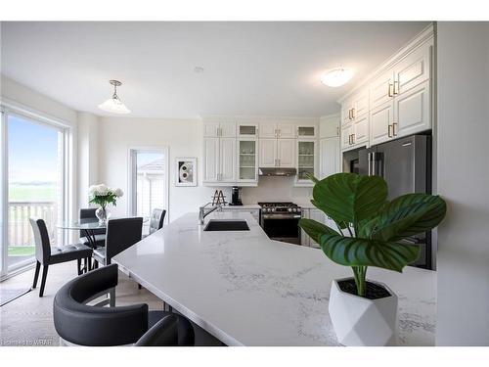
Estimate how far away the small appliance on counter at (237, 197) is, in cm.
428.5
